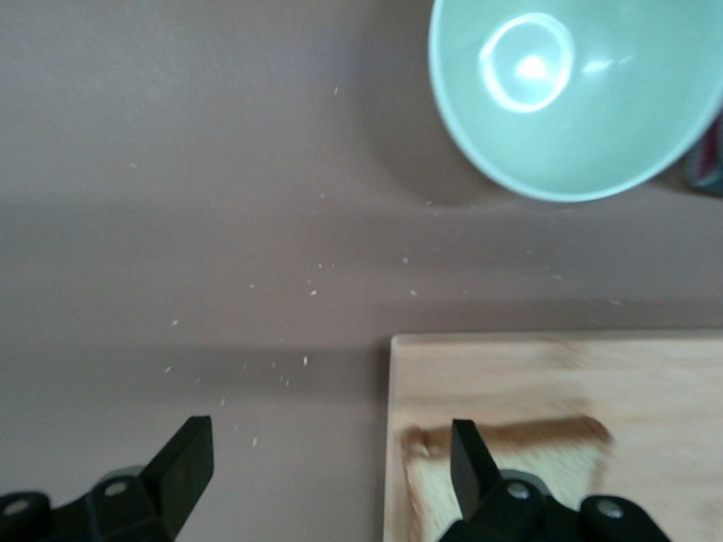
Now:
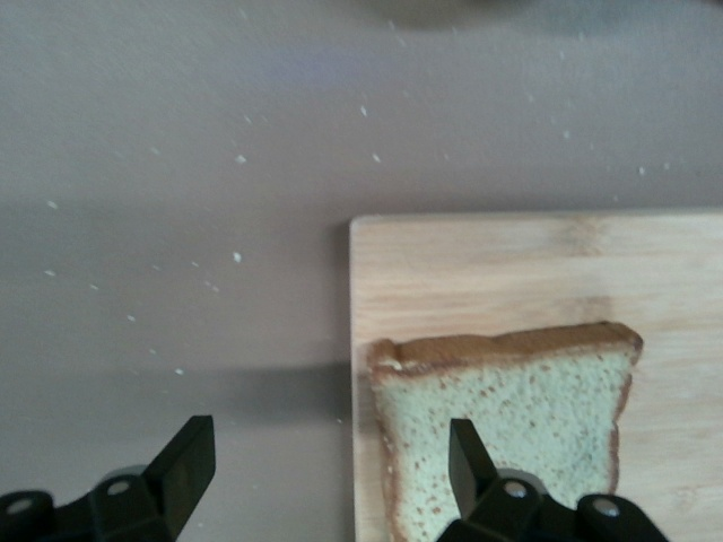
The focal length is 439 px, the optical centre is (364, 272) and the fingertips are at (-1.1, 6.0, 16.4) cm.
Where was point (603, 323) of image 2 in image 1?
[583, 418]
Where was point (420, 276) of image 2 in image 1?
[443, 381]
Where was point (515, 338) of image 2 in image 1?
[514, 428]
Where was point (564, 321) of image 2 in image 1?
[552, 415]
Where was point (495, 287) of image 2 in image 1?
[499, 390]
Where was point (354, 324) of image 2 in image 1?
[391, 415]
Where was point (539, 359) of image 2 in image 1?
[530, 447]
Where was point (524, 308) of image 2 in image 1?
[522, 406]
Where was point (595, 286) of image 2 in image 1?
[577, 390]
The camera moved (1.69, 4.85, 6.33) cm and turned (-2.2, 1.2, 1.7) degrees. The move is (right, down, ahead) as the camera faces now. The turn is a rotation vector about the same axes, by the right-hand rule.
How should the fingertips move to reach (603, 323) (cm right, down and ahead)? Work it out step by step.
Match in image 1: (583, 418)
Lens distortion: small
Corrected for the turn = (583, 418) rotated by (2.2, -1.2, -1.7) degrees = (573, 392)
Shift in y = 392 − 323 = 69 px
Pixels from centre = 392 − 272 = 120 px
Depth = (focal length × move down − pixels from centre × move ahead) / shift = (439 × 4.85 − 120 × 6.33) / 69 = (2129.15 − 759.6) / 69 = 1369.55 / 69 = 19.8 cm
Right of the camera ≈ 10.9 cm
Down from the camera ≈ 2.3 cm
From the fingertips = (right, down, depth) − fingertips = (10.9, 2.3, 19.8) − (-1.1, 6.0, 16.4) = (12.0, -3.7, 3.4) cm
Is that point where the fingertips would close? no
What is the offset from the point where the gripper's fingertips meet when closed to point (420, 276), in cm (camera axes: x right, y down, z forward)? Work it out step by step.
Match in image 1: (443, 381)
Lens distortion: small
Corrected for the turn = (443, 381) rotated by (2.2, -1.2, -1.7) degrees = (436, 361)
Shift in y = 361 − 276 = 85 px
Pixels from centre = 361 − 272 = 89 px
Depth = (focal length × move down − pixels from centre × move ahead) / shift = (439 × 4.85 − 89 × 6.33) / 85 = (2129.15 − 563.37) / 85 = 1565.78 / 85 = 18.4 cm
Right of the camera = (x − centre x) × depth / focal length = (420 − 364) × 18.4 / 439 = 2.3 cm
Down from the camera = (y − centre y) × depth / focal length = (276 − 272) × 18.4 / 439 = 0.2 cm
From the fingertips = (right, down, depth) − fingertips = (2.3, 0.2, 18.4) − (-1.1, 6.0, 16.4) = (3.4, -5.8, 2.0) cm
Is that point where the fingertips would close? no
